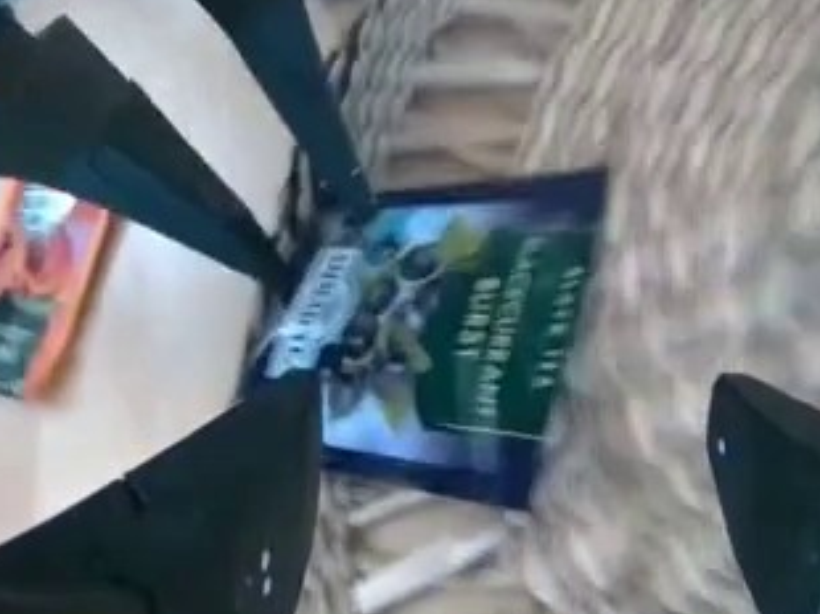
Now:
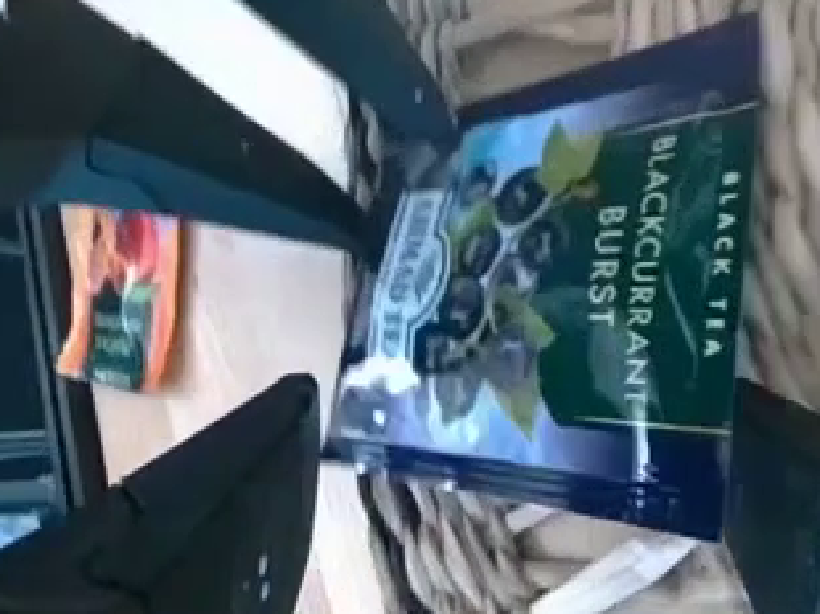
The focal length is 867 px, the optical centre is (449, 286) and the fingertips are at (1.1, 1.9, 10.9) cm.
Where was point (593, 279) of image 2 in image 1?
[466, 326]
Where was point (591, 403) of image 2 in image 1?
[451, 413]
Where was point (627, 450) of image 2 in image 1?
[471, 449]
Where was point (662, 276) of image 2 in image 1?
[518, 330]
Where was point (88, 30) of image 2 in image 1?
[95, 63]
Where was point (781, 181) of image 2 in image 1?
[604, 291]
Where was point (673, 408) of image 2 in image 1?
[509, 420]
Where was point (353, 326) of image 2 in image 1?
[257, 344]
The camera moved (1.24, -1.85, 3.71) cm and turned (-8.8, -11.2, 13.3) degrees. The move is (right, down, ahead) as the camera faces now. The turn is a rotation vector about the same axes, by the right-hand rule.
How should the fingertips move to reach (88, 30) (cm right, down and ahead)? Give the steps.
In image 1: (95, 63)
Lens distortion: small
Corrected for the turn = (95, 63) rotated by (8.8, 11.2, -13.3) degrees = (213, 3)
Disparity in x = 213 - 88 = 125 px
Pixels from centre = 213 - 449 = -236 px
Depth = (focal length × move right - pixels from centre × move ahead) / disparity = (867 × 1.24 - (-236) × 3.71) / 125 = (1075.08 - (-875.56)) / 125 = 1950.64 / 125 = 15.6 cm
Right of the camera = (x - centre x) × depth / focal length = (88 - 449) × 15.6 / 867 = -6.5 cm
Down from the camera = (y - centre y) × depth / focal length = (30 - 286) × 15.6 / 867 = -4.6 cm
From the fingertips = (right, down, depth) - fingertips = (-6.5, -4.6, 15.6) - (1.1, 1.9, 10.9) = (-7.6, -6.5, 4.7) cm
Would closing now pinch that exact spot? no
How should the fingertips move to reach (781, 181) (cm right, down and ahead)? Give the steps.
In image 1: (604, 291)
Lens distortion: small
Corrected for the turn = (604, 291) rotated by (8.8, 11.2, -13.3) degrees = (771, 95)
Disparity in y = 95 - 181 = -86 px
Pixels from centre = 95 - 286 = -191 px
Depth = (focal length × move down - pixels from centre × move ahead) / disparity = (867 × (-1.85) - (-191) × 3.71) / (-86) = (-1603.95 - (-708.61)) / (-86) = -895.34 / (-86) = 10.4 cm
Right of the camera = (x - centre x) × depth / focal length = (781 - 449) × 10.4 / 867 = 4.0 cm
Down from the camera = (y - centre y) × depth / focal length = (181 - 286) × 10.4 / 867 = -1.3 cm
From the fingertips = (right, down, depth) - fingertips = (4.0, -1.3, 10.4) - (1.1, 1.9, 10.9) = (2.9, -3.2, -0.5) cm
Would closing now pinch that exact spot? no
